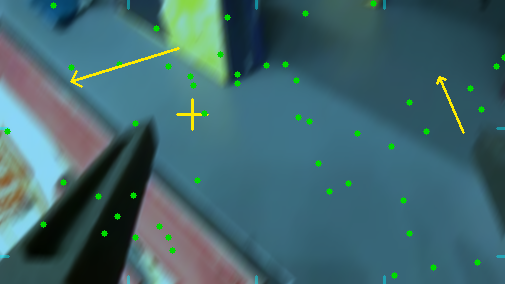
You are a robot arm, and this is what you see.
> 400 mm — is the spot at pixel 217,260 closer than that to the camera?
yes
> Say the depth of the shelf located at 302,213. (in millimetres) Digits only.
238
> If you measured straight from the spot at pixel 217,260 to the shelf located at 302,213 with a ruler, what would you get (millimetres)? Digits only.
55
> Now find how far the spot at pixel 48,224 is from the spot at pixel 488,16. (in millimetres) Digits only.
386
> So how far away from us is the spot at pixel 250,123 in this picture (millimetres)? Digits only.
294
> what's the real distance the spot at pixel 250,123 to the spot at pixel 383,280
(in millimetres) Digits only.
141
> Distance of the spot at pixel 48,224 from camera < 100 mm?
yes
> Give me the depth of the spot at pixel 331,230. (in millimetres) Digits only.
228
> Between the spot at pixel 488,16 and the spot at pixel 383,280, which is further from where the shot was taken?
spot at pixel 488,16
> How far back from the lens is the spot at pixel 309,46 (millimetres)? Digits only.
360
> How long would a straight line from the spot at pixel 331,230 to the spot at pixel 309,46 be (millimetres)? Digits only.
187
